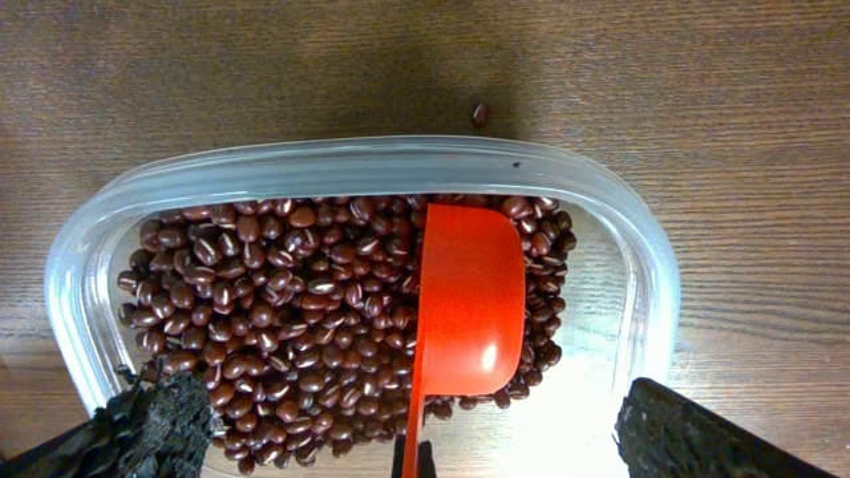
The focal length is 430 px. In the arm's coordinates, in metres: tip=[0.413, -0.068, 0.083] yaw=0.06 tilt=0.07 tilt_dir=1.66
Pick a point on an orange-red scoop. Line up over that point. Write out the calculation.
Orange-red scoop: pixel (464, 292)
Spot straight below the gripper: (421, 344)
Offset right in the picture ~ 0.012 m
Offset up in the picture ~ 0.013 m
Picture right, in the arm's axes = (cos(yaw), sin(yaw)) = (cos(0.06), sin(0.06)) = (0.998, 0.060)
Picture up, in the arm's axes = (-sin(yaw), cos(yaw)) = (-0.060, 0.998)
Move = offset right * picture right + offset up * picture up = 0.012 * (0.998, 0.060) + 0.013 * (-0.060, 0.998) = (0.011, 0.014) m
Target = tip + move = (0.413, -0.068) + (0.011, 0.014) = (0.424, -0.054) m
Length of the move = sqrt(0.011**2 + 0.014**2) = 0.018 m
Lined up before the move (within 0.02 m)? 0.018 < 0.02, so yes
